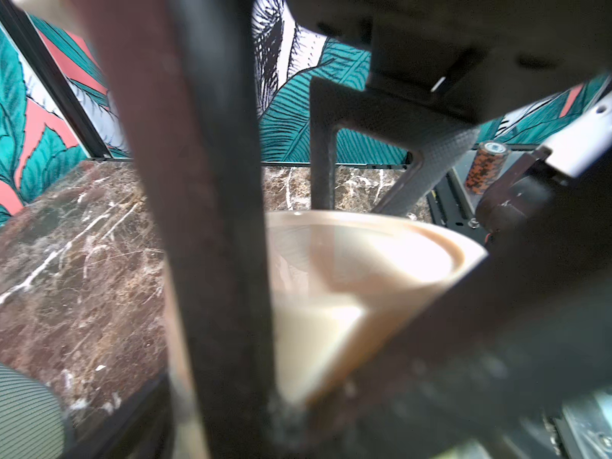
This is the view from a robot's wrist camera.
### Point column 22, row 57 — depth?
The camera is 47.8 centimetres from point column 22, row 57.

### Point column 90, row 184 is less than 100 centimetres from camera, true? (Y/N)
Y

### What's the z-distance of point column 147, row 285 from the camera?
Somewhere near 33.8 centimetres.

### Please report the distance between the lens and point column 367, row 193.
About 43.2 centimetres.

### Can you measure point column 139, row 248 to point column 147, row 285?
They're about 7.1 centimetres apart.

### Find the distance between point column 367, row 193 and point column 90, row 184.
~53.0 centimetres

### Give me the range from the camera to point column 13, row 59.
It's about 46.8 centimetres away.

